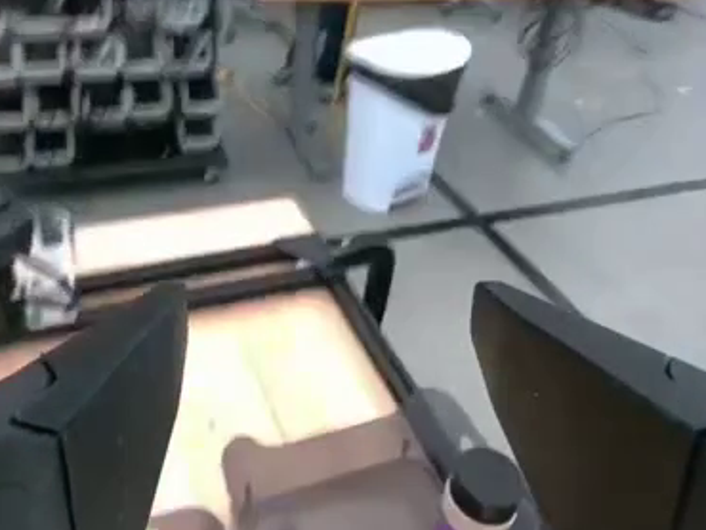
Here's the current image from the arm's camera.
Input: How long is the white waste bin in reality, in m?
Output: I'd guess 0.66 m.
Input: what is distance between the dark lid located at x=487, y=485 and the white waste bin located at x=407, y=63
Use m.
Output: About 1.86 m.
Input: Would the white waste bin make it through a 0.2 m-wide passage? True or false?
Output: false
